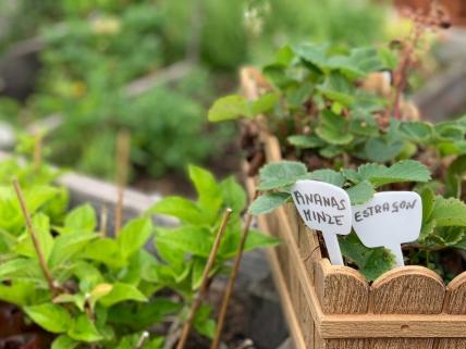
Is the wooden stake in soil seen at column 193, row 309 more than 80 in from where the picture was taken? (Y/N) Answer: N.
Judging from the image, how far is the serrated green leaf seen at column 393, row 173 from pixel column 149, row 277? Give it in inches. Answer: 11.9 in.
Tell me how far into the scene pixel column 35, row 208 sits, measured from the camera. Give it in inches. Answer: 41.6 in.
How far does the camera sit from the plant label stake seen at column 325, row 212? Give it in inches. Answer: 32.0 in.
What's the length of the vector from pixel column 375, row 150 to the plant label stake seen at column 325, row 212? Give it in inches. Answer: 7.7 in.
